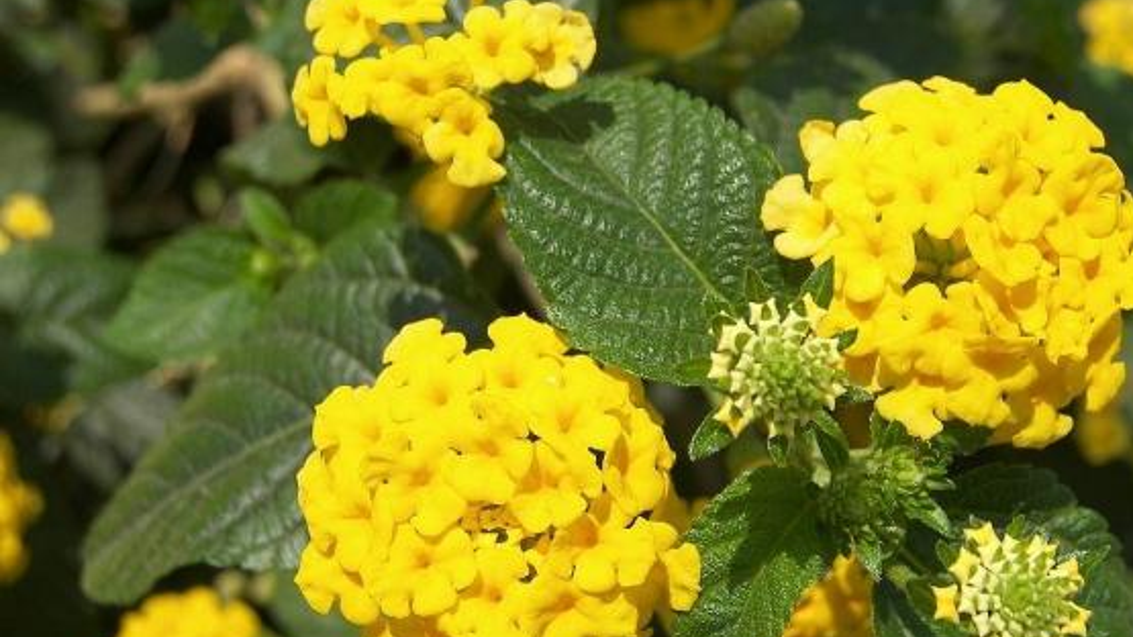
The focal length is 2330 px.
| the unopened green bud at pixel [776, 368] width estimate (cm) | 1.3 |
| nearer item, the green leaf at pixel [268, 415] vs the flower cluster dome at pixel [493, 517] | flower cluster dome |
